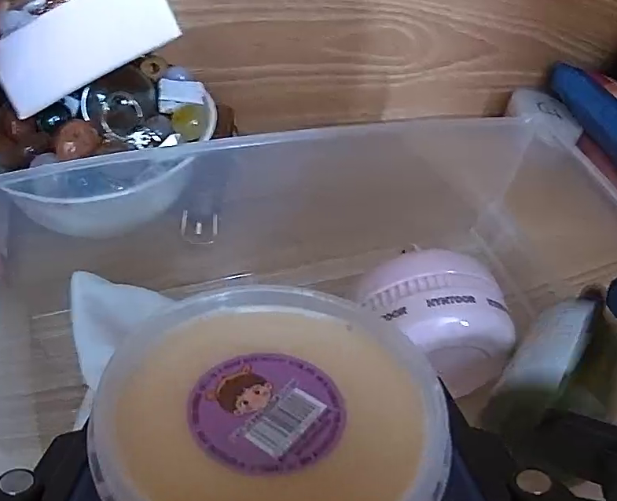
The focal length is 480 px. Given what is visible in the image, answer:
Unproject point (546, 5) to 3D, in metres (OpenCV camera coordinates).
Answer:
(0.183, -0.185, 0.301)

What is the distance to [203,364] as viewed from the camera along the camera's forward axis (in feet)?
0.299

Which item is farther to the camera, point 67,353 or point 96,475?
point 67,353

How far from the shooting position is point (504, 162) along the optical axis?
0.229m

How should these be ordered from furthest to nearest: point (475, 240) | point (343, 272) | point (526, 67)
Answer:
point (526, 67) > point (475, 240) > point (343, 272)

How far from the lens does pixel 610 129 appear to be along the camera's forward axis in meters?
0.302

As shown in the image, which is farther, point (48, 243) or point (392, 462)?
point (48, 243)

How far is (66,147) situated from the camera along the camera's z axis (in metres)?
0.166

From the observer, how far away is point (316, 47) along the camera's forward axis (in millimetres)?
274

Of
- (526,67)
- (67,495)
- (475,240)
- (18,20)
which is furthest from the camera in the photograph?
(526,67)

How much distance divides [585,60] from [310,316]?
1.293 feet

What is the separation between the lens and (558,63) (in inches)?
13.32

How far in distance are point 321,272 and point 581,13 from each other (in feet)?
1.016

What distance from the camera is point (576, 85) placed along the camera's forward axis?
32.4 centimetres

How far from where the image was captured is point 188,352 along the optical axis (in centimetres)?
9.3

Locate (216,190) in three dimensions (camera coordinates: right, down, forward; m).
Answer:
(-0.035, -0.023, 0.181)

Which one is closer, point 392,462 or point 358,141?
point 392,462

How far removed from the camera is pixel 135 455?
73mm

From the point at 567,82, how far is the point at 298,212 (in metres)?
0.272

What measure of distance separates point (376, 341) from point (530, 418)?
0.176 ft

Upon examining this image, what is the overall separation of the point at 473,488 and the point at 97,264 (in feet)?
0.563

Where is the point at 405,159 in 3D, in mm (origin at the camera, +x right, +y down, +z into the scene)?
(41, -38, 200)

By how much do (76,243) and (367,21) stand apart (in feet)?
0.690
